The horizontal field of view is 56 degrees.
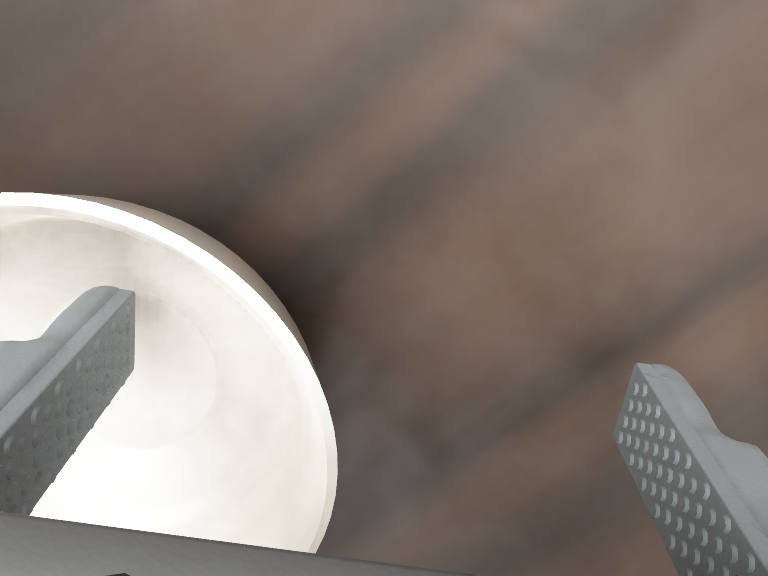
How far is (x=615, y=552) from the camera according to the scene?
20.5 cm

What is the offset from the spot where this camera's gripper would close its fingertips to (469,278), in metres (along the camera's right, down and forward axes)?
(0.021, -0.020, 0.013)

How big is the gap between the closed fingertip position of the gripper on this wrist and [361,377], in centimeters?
2.5

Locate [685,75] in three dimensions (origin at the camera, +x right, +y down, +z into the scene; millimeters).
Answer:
(65, -46, 157)

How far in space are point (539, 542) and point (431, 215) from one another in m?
0.10

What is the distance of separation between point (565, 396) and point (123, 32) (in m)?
0.14

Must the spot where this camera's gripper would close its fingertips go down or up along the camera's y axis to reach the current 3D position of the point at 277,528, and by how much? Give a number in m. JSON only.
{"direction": "down", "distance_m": 0.038}

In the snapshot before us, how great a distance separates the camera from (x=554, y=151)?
0.537 feet

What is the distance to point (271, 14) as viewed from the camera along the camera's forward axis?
155 mm

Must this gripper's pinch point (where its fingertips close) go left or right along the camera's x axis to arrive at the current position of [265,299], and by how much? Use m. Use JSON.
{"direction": "left", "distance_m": 0.022}

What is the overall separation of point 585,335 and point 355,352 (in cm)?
5.8

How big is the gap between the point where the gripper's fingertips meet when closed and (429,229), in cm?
3.4

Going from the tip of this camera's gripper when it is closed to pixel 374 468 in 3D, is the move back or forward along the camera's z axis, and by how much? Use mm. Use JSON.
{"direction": "forward", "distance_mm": 34}

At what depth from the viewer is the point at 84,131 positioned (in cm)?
16.5

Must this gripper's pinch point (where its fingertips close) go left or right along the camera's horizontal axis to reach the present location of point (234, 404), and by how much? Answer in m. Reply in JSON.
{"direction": "left", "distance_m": 0.037}

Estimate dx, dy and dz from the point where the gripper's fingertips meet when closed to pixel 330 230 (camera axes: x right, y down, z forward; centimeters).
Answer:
(-1.2, -3.1, 0.9)

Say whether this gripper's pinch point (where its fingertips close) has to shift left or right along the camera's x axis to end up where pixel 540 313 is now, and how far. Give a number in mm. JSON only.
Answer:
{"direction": "right", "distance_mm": 39}

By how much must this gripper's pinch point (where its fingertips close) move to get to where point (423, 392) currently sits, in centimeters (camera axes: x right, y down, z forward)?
(1.1, 1.0, 2.5)

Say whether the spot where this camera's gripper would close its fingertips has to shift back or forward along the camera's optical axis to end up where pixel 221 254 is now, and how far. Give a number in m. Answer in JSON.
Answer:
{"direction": "back", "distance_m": 0.025}

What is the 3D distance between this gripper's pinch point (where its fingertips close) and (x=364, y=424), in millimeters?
35
